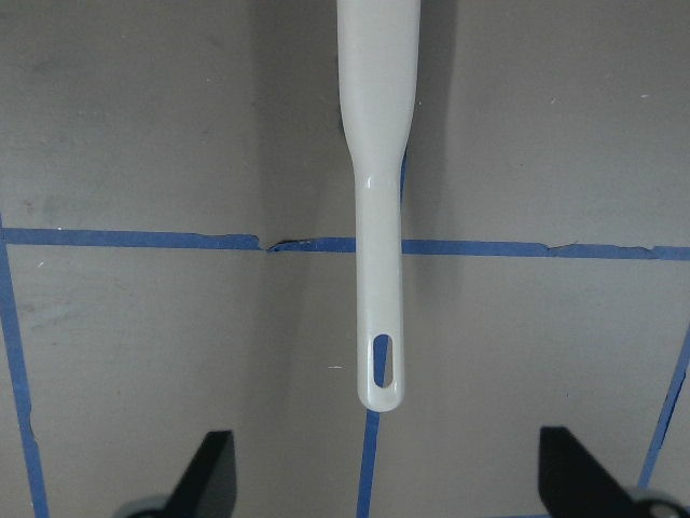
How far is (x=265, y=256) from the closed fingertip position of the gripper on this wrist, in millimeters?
179

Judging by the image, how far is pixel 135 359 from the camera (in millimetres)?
328

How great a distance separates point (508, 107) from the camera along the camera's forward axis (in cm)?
30.2

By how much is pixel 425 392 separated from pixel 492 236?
0.404 feet

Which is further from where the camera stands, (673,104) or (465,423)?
(465,423)

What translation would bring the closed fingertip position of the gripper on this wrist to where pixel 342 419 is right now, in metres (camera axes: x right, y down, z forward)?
(-0.017, 0.059, 0.202)

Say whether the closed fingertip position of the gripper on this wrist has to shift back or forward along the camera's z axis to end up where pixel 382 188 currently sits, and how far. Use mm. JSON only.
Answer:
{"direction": "forward", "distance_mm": 93}

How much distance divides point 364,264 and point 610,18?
8.18 inches

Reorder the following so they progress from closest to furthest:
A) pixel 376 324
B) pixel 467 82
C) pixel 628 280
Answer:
1. pixel 376 324
2. pixel 467 82
3. pixel 628 280

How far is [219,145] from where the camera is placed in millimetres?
290

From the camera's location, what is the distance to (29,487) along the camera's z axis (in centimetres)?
35.1

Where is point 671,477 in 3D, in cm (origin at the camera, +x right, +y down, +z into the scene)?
(27.2, 18.9, 42.0)

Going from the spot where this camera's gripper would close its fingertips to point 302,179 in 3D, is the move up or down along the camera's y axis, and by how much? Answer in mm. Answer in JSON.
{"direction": "up", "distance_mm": 106}

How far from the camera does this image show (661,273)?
1.158 ft

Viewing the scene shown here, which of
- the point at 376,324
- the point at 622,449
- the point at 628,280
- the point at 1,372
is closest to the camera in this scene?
the point at 376,324

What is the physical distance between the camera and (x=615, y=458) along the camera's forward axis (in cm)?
40.6

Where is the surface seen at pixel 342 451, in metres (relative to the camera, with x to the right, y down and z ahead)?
(-0.007, 0.146, 0.372)

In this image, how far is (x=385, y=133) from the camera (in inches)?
9.79

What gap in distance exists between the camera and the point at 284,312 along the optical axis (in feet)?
1.08

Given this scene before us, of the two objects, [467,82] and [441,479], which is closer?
[467,82]

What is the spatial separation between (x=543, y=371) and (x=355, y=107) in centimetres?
24.6

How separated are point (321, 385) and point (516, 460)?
0.567 feet

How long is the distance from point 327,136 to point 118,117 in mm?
117

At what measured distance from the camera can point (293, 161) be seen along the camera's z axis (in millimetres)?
298

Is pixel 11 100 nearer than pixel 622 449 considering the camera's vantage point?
Yes

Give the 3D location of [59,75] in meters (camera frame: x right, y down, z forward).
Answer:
(-0.157, -0.097, 0.267)
